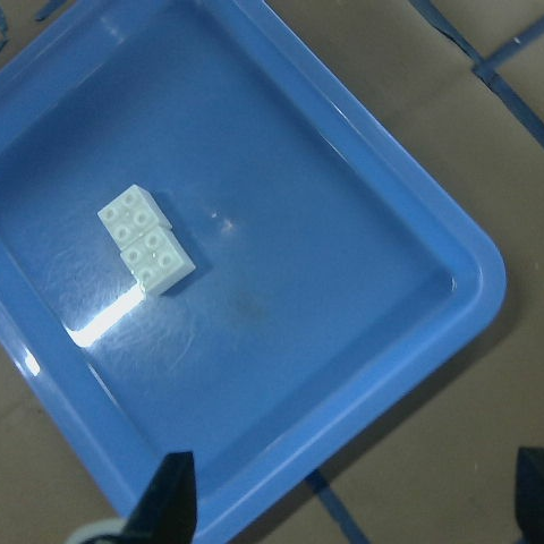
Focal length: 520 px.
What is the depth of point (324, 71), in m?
0.321
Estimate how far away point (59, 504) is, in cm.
34.1
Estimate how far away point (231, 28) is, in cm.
36.3
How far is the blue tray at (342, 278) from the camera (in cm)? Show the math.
Real size ≈ 26.5 cm
Edges: (25, 378), (356, 102)
Apparent size = √((356 - 25)² + (378 - 102)²) = 431 px
Depth = focal length · real size / apparent size = 520 · 26.5 / 431 = 32.0 cm
